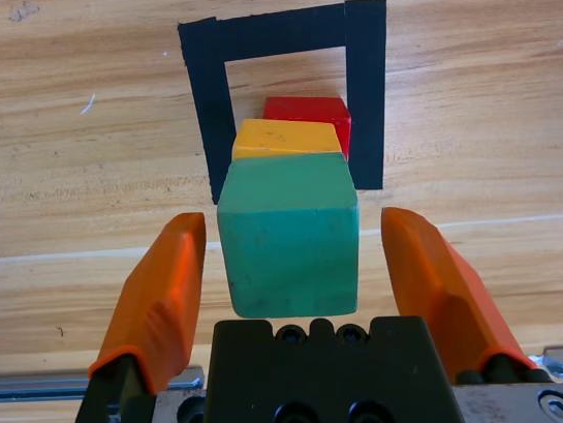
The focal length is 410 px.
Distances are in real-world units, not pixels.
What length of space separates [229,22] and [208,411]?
0.18m

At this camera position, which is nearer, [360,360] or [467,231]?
[360,360]

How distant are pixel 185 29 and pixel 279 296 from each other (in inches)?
5.82

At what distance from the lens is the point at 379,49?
204mm

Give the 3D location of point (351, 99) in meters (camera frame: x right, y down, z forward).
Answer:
(0.037, -0.059, 0.216)

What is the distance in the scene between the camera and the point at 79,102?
0.22m

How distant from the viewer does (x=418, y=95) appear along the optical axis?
0.706ft

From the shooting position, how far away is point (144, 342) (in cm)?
8.7

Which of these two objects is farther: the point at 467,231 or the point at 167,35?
the point at 467,231

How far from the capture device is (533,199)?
0.24 metres

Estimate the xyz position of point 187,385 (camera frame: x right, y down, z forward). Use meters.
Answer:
(-0.072, 0.132, 0.309)

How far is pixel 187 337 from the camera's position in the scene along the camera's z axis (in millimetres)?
107

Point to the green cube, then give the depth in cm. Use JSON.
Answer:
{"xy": [289, 234], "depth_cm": 11.4}

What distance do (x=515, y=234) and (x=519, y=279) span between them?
0.04 m

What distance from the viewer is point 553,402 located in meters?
0.07

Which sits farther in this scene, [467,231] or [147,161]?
[467,231]

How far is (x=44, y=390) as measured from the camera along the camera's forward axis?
1.034 ft

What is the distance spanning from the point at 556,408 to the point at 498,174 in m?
0.19

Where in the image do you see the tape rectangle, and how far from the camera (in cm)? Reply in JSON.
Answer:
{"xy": [365, 87], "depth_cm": 21.3}
